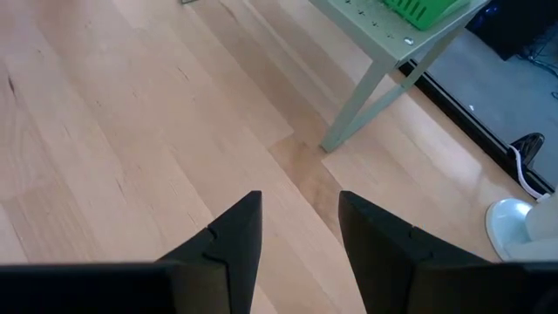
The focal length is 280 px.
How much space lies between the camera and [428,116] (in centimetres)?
42.9

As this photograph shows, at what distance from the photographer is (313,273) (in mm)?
276

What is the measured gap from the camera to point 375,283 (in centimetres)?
7.7

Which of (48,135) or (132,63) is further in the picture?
(132,63)

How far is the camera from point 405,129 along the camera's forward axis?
404mm

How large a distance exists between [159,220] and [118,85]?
0.17 metres

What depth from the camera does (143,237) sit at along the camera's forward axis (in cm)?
25.5

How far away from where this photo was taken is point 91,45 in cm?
34.4

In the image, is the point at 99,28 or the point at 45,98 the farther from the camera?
the point at 99,28

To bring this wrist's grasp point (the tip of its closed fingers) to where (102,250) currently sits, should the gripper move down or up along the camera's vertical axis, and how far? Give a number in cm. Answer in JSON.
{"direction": "down", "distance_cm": 6.3}

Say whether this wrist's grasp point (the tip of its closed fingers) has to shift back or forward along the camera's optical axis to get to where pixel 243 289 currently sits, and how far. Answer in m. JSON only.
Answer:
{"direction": "back", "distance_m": 0.037}

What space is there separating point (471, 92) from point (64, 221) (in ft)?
7.41

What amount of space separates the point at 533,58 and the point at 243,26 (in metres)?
2.89

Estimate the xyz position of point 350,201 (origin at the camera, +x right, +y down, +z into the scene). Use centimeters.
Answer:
(2.4, 1.5, 9.5)

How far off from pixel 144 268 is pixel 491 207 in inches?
17.46

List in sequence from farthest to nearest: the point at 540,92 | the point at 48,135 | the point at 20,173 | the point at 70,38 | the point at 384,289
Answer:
1. the point at 540,92
2. the point at 70,38
3. the point at 48,135
4. the point at 20,173
5. the point at 384,289

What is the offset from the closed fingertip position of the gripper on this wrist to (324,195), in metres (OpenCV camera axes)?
(0.042, 0.026, 0.211)

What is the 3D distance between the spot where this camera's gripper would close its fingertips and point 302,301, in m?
0.19

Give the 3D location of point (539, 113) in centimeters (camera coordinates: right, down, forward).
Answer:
(181.7, -29.3, 195.4)

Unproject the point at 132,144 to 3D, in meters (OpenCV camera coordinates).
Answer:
(-0.152, -0.012, 0.295)

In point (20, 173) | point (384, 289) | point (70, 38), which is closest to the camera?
point (384, 289)

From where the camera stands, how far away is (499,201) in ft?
1.21

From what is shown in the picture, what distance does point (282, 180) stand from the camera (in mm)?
317

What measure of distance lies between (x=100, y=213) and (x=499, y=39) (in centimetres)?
288.3

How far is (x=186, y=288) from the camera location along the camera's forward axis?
3.7 cm

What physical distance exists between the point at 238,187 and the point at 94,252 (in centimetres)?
13.9
